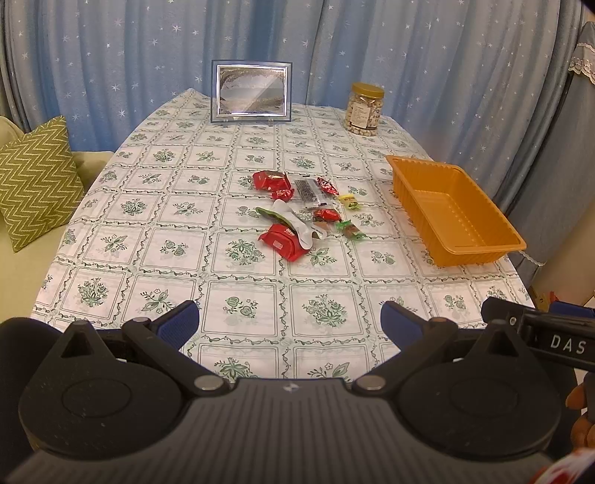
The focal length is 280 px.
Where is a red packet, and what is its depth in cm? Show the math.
Location: (283, 241)
Edge pixels: (268, 229), (302, 255)
Size in the image = sqrt((302 - 268)**2 + (255 - 229)**2) = 43 px
Actual size ~ 5.8 cm
Depth = focal length * actual size / size in the image = 280 * 5.8 / 43 = 37.8 cm
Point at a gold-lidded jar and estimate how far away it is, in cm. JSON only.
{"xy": [366, 98], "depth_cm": 68.5}
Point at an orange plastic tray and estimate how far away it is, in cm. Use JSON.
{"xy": [461, 227], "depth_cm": 49.4}
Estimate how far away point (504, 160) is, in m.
1.08
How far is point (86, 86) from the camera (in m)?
0.80
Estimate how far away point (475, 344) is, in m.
0.07
